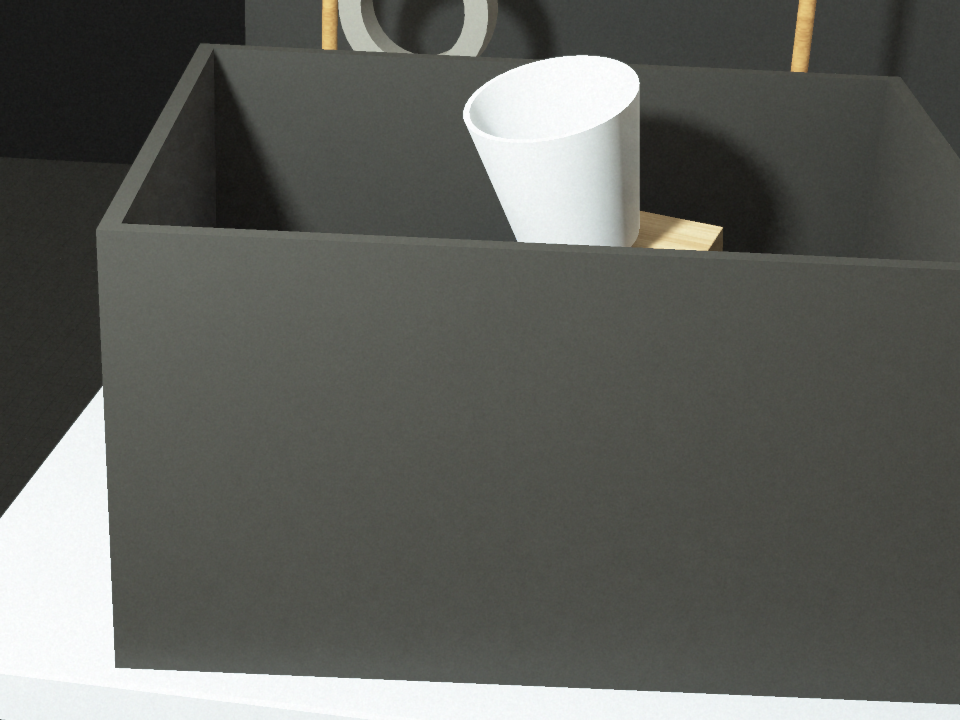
A straight line from the surface at (613, 442) to the cup at (568, 168) would be 154 millimeters long.
The depth of the surface at (507, 85) is 950 millimeters.
The z-distance from the camera to the cup at (568, 168) is 892 millimeters.
The surface at (935, 232) lies at roughly 919 millimeters from the camera.
The photo places the surface at (652, 206) at a depth of 1072 millimeters.
The z-distance from the camera to the surface at (483, 661) is 858 millimeters.
Straight-line distance, the surface at (935, 232) to the surface at (226, 583): 391 millimeters.
The distance between the camera and the surface at (226, 583) comes out to 841 millimeters.
